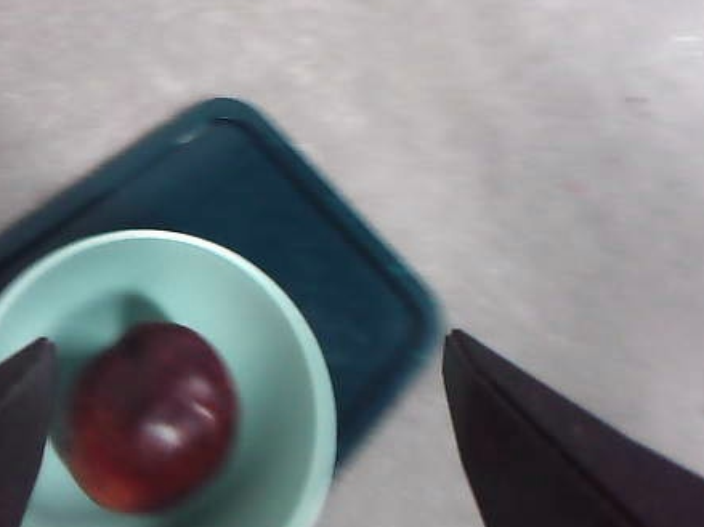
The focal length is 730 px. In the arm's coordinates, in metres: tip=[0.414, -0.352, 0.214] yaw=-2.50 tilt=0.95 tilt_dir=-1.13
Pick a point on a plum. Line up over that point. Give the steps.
Plum: at (154, 417)
Spot straight below the gripper: (138, 503)
Offset right in the picture ≈ 0.001 m
Offset up in the picture ≈ 0.024 m
Picture right, in the arm's axes = (cos(yaw), sin(yaw)) = (cos(-2.50), sin(-2.50)) = (-0.801, -0.598)
Picture up, in the arm's axes = (-sin(yaw), cos(yaw)) = (0.598, -0.801)
Move = offset right · picture right + offset up · picture up = 0.001 · (-0.801, -0.598) + 0.024 · (0.598, -0.801) = (0.014, -0.020) m
New position = tip + move = (0.414, -0.352) + (0.014, -0.020) = (0.428, -0.372) m
Distance to move = √(0.014² + (-0.020)²) = 0.024 m
Already lined up (within 0.02 m)? 0.024 ≥ 0.02, so no
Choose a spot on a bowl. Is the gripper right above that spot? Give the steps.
Bowl: at (279, 338)
Spot straight below the gripper: (138, 503)
Offset right in the picture ≈ 0.046 m
Offset up in the picture ≈ 0.055 m
Picture right, in the arm's axes = (cos(yaw), sin(yaw)) = (cos(-2.50), sin(-2.50)) = (-0.801, -0.598)
Picture up, in the arm's axes = (-sin(yaw), cos(yaw)) = (0.598, -0.801)
Move = offset right · picture right + offset up · picture up = 0.046 · (-0.801, -0.598) + 0.055 · (0.598, -0.801) = (-0.004, -0.072) m
New position = tip + move = (0.414, -0.352) + (-0.004, -0.072) = (0.410, -0.424) m
Distance to move = √((-0.004)² + (-0.072)²) = 0.072 m
Lined up (within 0.02 m)? 0.072 ≥ 0.02, so no
